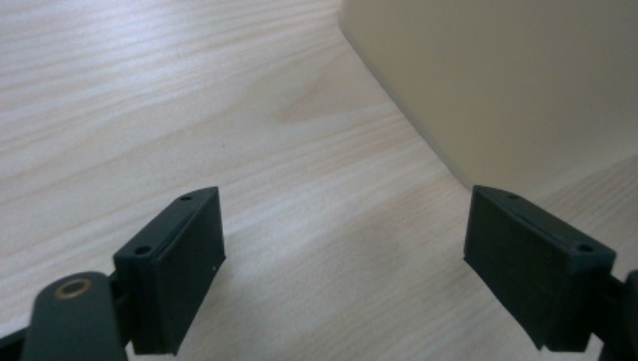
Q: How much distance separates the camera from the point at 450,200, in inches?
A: Roughly 5.4 inches.
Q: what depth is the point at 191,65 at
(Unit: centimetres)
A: Roughly 14.9 centimetres.
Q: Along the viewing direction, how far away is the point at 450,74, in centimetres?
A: Roughly 12.5 centimetres.
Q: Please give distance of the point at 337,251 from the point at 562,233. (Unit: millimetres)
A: Roughly 70 millimetres.
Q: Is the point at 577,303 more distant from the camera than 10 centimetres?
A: No.
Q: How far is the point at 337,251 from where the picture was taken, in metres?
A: Roughly 0.120 metres.
